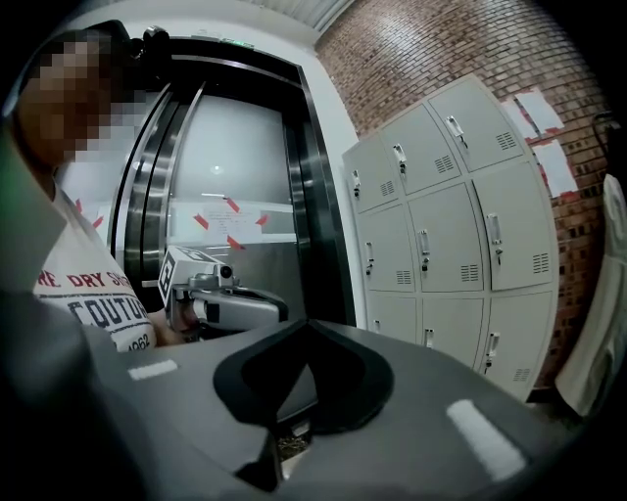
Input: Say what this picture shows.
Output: It shows a wide-angle view past a dark gripper of a person in a printed T-shirt, a dark-framed door and a set of grey lockers by a brick wall.
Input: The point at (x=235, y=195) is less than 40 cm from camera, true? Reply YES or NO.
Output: NO
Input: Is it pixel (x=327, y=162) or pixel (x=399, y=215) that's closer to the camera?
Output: pixel (x=399, y=215)
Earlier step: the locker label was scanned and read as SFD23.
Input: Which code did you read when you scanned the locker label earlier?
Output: SFD23
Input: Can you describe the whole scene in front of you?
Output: A fisheye view shows a dark-framed door with a frosted panel and a sheet of paper held on by red tape, next to a bank of light grey metal lockers against a brick wall. On the left, a person with a pixelated face and a white printed T-shirt is beside a grey handheld device with a black-and-white marker on it. My own dark gripper fills the bottom of the view.
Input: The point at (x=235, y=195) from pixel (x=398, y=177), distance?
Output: 85.1 cm
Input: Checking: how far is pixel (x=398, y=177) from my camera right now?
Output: 63.0 cm
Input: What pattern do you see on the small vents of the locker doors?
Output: The vents are rows of short, dark horizontal slots.
